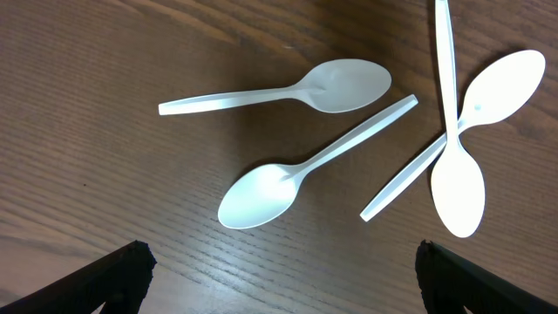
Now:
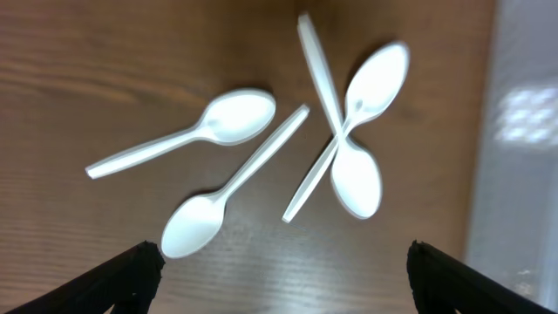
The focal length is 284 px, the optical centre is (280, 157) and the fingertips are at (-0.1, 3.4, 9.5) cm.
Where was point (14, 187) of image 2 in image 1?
[75, 105]
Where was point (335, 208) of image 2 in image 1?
[424, 217]
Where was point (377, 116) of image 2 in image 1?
[495, 123]
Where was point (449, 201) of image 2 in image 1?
out of view
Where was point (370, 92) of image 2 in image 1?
[491, 97]
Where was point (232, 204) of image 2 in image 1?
[307, 184]
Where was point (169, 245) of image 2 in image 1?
[226, 212]
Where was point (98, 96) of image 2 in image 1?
[198, 31]
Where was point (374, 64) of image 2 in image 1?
[505, 64]
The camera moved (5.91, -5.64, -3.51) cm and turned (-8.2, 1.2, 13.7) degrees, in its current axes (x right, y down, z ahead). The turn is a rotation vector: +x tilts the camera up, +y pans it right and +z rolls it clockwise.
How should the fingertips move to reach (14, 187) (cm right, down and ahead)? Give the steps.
Same point in image 1: (75, 105)
Lens distortion: small
With the camera's turn undone = (75, 105) rotated by (8.2, -1.2, -13.7) degrees = (49, 115)
Shift in y = 115 − 187 = -72 px
Pixels from centre = 115 − 157 = -42 px
Depth = (focal length × move down − pixels from centre × move ahead) ÷ shift = (284 × (-5.64) − (-42) × (-3.51)) ÷ (-72) = (-1601.76 − 147.42) ÷ (-72) = -1749.18 ÷ (-72) = 24.3 cm
Right of the camera ≈ -23.1 cm
Down from the camera ≈ 2.6 cm
From the fingertips = (right, down, depth) − fingertips = (-23.1, 2.6, 24.3) − (-0.1, 3.4, 9.5) = (-23.0, -0.8, 14.8) cm
Would closing now pinch that exact spot? no
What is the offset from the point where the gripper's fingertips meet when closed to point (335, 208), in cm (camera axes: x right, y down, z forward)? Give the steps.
Same point in image 1: (424, 217)
Lens distortion: small
With the camera's turn undone = (424, 217) rotated by (8.2, -1.2, -13.7) degrees = (420, 141)
Shift in x = 420 − 335 = 85 px
Pixels from centre = 420 − 280 = 140 px
Depth = (focal length × move right − pixels from centre × move ahead) ÷ shift = (284 × 5.91 − 140 × (-3.51)) ÷ 85 = (1678.44 − (-491.4)) ÷ 85 = 2169.84 ÷ 85 = 25.5 cm
Right of the camera = (x − centre x) × depth ÷ focal length = (335 − 280) × 25.5 ÷ 284 = 4.9 cm
Down from the camera = (y − centre y) × depth ÷ focal length = (208 − 157) × 25.5 ÷ 284 = 4.6 cm
From the fingertips = (right, down, depth) − fingertips = (4.9, 4.6, 25.5) − (-0.1, 3.4, 9.5) = (5.0, 1.2, 16.0) cm
Would closing now pinch that exact spot? no
